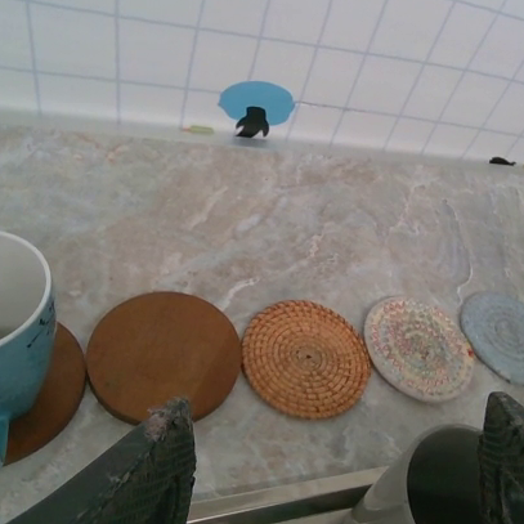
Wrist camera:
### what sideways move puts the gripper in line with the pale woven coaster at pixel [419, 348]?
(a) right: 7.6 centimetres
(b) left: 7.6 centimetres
(a)

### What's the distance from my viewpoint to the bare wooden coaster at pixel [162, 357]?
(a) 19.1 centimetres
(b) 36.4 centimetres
(b)

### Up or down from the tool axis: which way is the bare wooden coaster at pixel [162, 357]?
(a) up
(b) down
(b)

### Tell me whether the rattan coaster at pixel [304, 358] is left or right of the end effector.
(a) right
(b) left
(b)

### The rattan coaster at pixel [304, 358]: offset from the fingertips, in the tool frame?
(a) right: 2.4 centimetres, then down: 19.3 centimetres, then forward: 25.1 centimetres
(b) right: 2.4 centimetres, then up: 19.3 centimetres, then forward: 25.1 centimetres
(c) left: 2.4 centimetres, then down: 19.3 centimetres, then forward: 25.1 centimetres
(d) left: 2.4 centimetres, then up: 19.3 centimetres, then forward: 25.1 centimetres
(c)

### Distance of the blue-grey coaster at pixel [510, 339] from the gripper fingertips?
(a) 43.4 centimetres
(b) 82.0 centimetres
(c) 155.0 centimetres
(a)

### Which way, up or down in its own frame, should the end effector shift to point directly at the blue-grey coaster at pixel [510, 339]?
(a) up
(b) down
(b)

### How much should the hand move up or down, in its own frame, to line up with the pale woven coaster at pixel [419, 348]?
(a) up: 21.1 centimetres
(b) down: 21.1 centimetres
(b)

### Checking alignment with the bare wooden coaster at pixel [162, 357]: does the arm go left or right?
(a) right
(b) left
(b)

